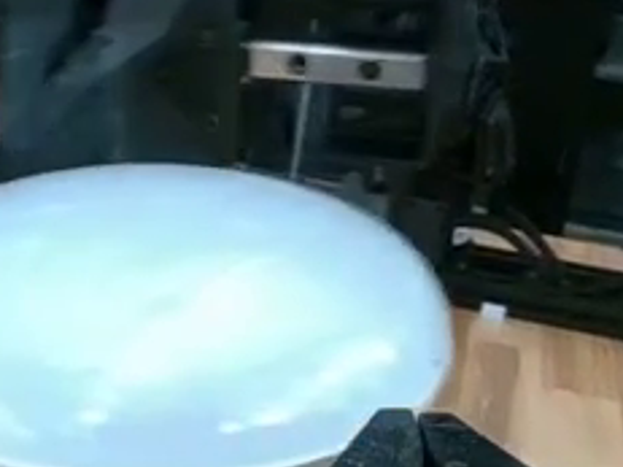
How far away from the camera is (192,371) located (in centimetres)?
12.1

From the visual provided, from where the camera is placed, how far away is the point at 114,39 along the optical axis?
0.22 metres

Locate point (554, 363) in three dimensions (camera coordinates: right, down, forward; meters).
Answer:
(0.136, 0.073, 0.485)

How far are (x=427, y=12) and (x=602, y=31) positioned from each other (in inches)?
24.33

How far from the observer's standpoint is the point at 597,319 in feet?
1.72

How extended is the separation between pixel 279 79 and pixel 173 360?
0.15m

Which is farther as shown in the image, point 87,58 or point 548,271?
point 548,271

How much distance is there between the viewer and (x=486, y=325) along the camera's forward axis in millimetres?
524

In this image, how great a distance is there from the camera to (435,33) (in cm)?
24.8

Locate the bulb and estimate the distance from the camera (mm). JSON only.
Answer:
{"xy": [141, 344], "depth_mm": 124}

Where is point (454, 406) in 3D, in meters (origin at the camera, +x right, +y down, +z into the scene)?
(0.071, 0.086, 0.432)

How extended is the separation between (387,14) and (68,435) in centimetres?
17.6

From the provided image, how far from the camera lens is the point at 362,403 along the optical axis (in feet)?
0.39

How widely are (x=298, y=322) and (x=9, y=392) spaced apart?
0.04 m

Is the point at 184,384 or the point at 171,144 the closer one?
the point at 184,384

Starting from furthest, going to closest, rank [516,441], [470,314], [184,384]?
1. [470,314]
2. [516,441]
3. [184,384]

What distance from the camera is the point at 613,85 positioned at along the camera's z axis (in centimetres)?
82.3

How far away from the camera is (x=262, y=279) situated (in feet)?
0.44
